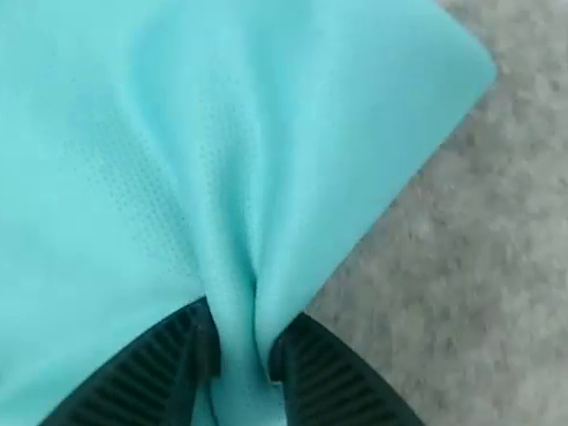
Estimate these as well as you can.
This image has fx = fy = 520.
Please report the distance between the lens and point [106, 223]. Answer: 5.2in
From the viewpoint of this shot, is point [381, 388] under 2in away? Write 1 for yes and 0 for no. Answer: 0
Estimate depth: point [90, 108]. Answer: 4.9in
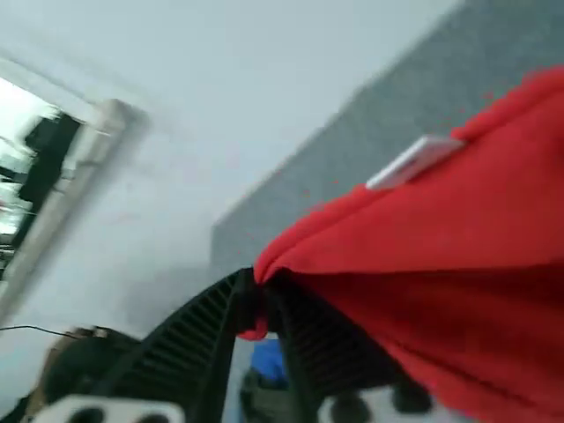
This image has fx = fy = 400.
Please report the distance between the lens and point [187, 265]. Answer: 35.4in
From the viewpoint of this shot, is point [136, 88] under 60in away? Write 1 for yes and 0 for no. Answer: 1
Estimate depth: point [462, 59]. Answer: 17.5in
